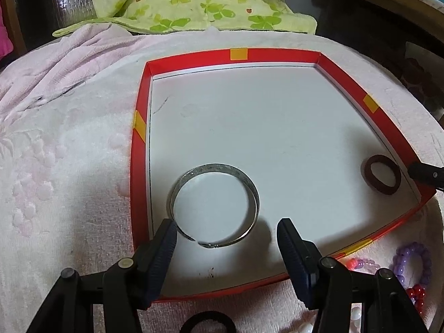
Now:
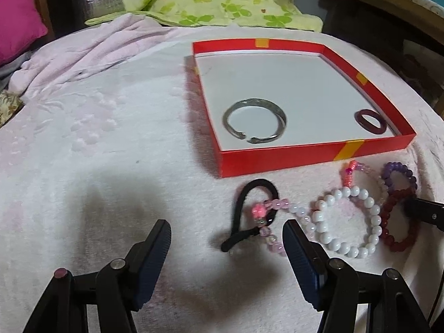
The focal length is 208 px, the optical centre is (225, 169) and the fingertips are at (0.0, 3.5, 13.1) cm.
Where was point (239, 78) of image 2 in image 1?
[201, 115]
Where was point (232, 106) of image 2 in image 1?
[181, 180]
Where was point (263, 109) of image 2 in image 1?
[229, 176]
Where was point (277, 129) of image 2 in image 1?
[245, 216]
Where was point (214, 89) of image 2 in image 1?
[164, 140]
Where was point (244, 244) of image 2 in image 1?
out of view
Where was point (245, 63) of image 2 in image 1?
[215, 85]
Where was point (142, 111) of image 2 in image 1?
[78, 172]
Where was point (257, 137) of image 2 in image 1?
[210, 242]
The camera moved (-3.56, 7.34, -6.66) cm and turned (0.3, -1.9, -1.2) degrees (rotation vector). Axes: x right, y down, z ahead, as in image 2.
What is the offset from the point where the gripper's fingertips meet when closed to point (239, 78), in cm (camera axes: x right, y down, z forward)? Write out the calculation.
Same point in image 1: (201, 115)
Lens distortion: too large to triangulate
Depth ≈ 26.8 cm
Right of the camera ≈ 2.0 cm
Down from the camera ≈ -12.7 cm
Offset = (right, down, depth) - fingertips = (2.0, -12.7, 26.8) - (0.0, 3.5, 13.1) = (2.0, -16.2, 13.7) cm
Would the fingertips close on that exact spot? no
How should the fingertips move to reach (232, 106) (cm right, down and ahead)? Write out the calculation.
Same point in image 1: (181, 180)
Lens distortion: small
With the camera's turn undone = (181, 180) rotated by (-0.3, 1.9, 1.2) degrees = (188, 180)
Shift in y = 180 - 106 = 74 px
Pixels from centre = 180 - 169 = 11 px
Depth = (focal length · move down - pixels from centre · move ahead) / shift = (208 · 7.34 - 11 · (-6.66)) / 74 = (1526.72 - (-73.26)) / 74 = 1599.98 / 74 = 21.6 cm
Right of the camera ≈ 0.8 cm
Down from the camera ≈ -6.7 cm
Offset = (right, down, depth) - fingertips = (0.8, -6.7, 21.6) - (0.0, 3.5, 13.1) = (0.8, -10.2, 8.5) cm
Would the fingertips close on that exact spot? no
